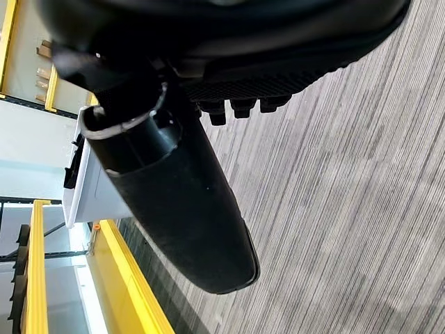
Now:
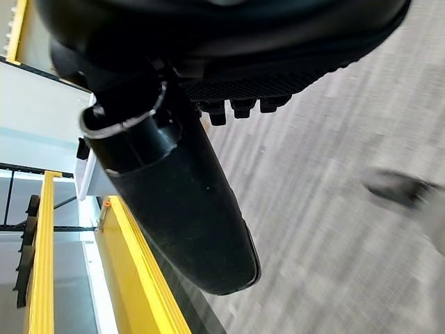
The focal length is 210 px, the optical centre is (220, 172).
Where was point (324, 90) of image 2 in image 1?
[281, 112]
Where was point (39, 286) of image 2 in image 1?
[33, 313]
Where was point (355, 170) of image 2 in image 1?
[310, 182]
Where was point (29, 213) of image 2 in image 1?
[20, 243]
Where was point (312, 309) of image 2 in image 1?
[285, 310]
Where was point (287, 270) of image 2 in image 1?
[263, 276]
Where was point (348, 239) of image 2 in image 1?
[309, 243]
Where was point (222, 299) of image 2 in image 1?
[210, 309]
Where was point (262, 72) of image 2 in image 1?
on the gripper
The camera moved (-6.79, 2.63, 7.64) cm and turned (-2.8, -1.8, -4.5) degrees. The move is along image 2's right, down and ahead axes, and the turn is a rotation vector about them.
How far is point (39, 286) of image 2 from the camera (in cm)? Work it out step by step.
Same point in image 1: (33, 313)
Lens distortion: small
With the camera's turn undone = (33, 313) rotated by (2.8, 1.8, 4.5) degrees = (40, 281)
Parallax in y = 281 − 286 = -5 px, too small to triangulate
Estimated depth ≈ 74.3 cm
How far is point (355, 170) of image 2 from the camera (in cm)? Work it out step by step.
Same point in image 1: (310, 182)
Lens distortion: small
With the camera's turn undone = (310, 182) rotated by (2.8, 1.8, 4.5) degrees = (317, 179)
Parallax in x = 317 − 355 = -38 px
Pixels from centre = 317 − 220 = 97 px
Depth = (focal length × move right − pixels from centre × move ahead) / parallax = (210 × (-6.79) − 97 × 7.64) / (-38) = (-1425.9 − 741.08) / (-38) = -2166.98 / (-38) = 57.0 cm
